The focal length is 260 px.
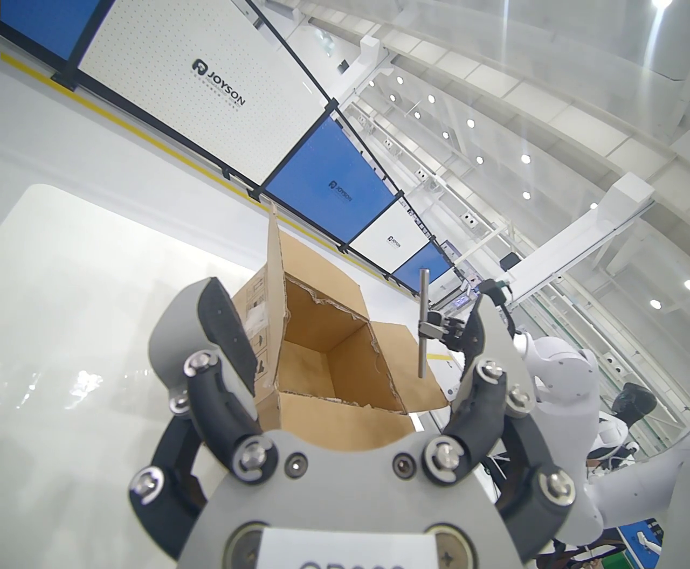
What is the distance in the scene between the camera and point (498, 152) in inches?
315.27

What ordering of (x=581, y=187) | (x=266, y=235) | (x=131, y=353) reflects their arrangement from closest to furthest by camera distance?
(x=131, y=353), (x=266, y=235), (x=581, y=187)

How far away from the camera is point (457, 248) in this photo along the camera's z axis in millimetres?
8110

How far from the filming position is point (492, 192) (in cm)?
844.6

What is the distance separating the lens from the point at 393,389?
520mm

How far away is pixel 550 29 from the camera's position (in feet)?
18.321

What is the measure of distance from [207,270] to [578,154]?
32.325ft

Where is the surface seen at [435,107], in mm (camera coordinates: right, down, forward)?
(2863, -6013, 8500)

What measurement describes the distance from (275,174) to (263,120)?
48.7 centimetres

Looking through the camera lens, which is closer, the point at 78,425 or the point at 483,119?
the point at 78,425

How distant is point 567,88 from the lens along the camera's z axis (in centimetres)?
638.9

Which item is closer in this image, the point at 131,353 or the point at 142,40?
the point at 131,353

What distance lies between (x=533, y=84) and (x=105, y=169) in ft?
33.740

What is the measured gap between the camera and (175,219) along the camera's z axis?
1.497 m

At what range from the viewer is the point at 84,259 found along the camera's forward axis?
36.0 centimetres

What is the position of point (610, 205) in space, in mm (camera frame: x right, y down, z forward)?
(6385, -1965, 5881)

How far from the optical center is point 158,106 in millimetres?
1704

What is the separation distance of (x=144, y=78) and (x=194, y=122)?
0.373 meters

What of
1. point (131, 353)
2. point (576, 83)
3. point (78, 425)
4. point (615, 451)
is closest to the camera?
point (78, 425)

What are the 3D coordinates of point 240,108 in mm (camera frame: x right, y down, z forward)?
(-854, -1356, 1915)

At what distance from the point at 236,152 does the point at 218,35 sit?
779 millimetres

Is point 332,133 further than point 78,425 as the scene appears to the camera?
Yes

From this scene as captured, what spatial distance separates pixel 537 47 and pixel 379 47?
4538 millimetres
